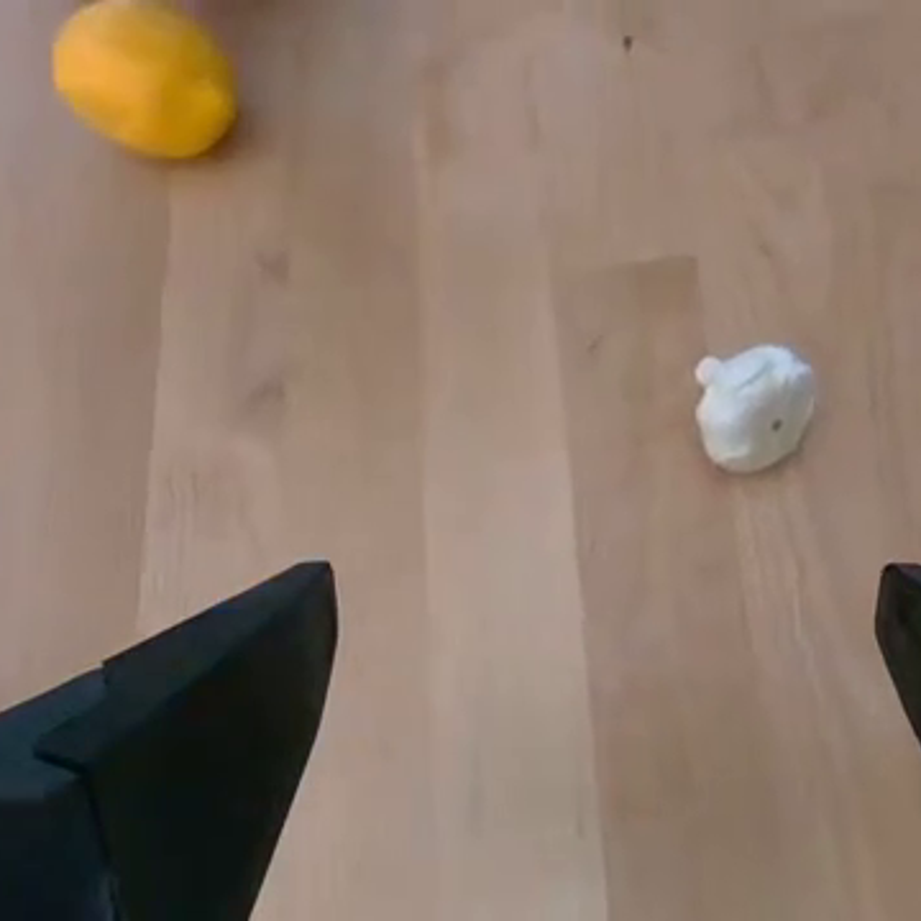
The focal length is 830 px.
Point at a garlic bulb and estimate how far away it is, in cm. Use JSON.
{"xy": [755, 408], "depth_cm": 22.6}
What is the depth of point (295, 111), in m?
0.31
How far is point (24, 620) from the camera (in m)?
0.27
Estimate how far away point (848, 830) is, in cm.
21.8
